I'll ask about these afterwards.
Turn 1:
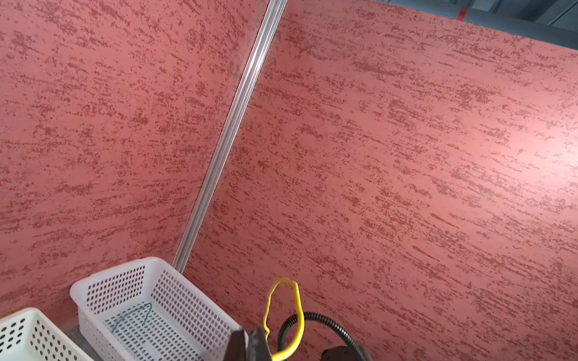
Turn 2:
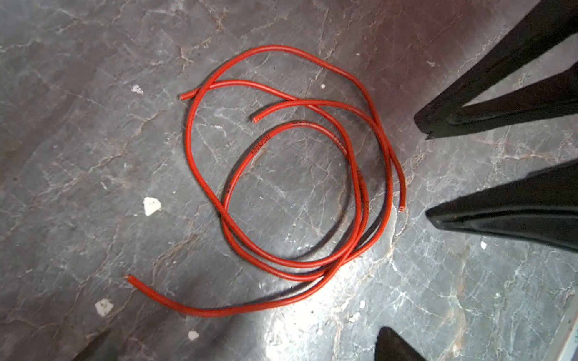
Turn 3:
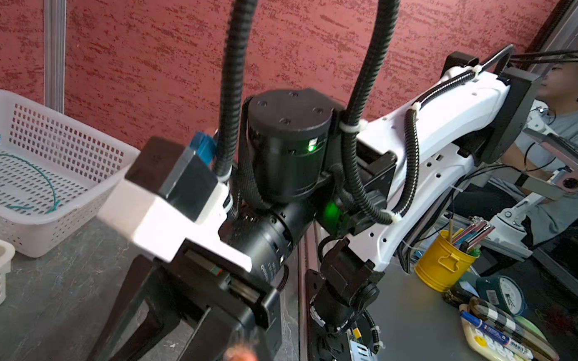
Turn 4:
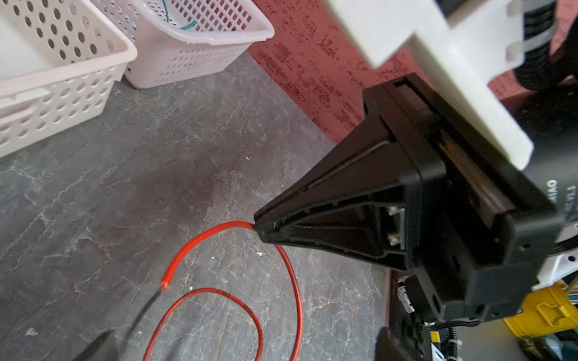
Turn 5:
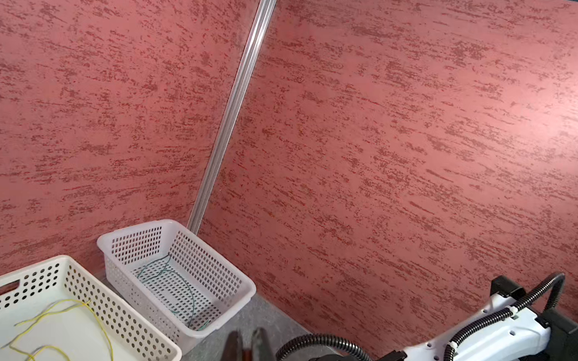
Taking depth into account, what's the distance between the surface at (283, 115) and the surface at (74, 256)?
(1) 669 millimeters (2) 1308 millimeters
(1)
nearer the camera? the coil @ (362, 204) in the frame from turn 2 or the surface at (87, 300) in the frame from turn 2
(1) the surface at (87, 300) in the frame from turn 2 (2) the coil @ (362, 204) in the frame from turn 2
(1)
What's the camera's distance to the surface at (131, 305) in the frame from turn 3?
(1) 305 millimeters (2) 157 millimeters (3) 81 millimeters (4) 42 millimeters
(2)
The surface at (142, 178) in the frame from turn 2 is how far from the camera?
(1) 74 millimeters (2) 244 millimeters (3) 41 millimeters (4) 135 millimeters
(4)
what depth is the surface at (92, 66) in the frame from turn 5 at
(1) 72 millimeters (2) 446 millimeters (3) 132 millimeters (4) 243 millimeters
(2)
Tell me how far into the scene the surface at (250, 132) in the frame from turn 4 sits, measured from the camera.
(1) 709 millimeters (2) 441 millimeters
(2)
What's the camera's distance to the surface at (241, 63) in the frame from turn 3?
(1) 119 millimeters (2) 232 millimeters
(1)
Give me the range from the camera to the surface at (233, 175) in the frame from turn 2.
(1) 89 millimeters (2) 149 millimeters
(2)
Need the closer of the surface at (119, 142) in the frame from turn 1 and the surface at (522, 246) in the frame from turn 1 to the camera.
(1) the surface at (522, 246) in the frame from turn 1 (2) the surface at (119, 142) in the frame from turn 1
(2)
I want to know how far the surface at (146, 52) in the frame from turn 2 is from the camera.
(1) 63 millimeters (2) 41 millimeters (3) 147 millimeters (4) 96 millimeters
(3)
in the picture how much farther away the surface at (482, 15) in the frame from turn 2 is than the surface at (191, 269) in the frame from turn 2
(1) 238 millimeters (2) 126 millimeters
(2)
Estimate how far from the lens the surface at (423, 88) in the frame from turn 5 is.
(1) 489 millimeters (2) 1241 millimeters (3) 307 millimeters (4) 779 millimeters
(4)
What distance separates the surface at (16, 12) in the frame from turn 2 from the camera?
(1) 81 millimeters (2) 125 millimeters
(2)
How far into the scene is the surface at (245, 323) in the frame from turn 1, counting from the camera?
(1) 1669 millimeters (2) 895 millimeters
(2)
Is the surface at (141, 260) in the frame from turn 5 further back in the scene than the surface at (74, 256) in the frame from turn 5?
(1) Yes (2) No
(1)
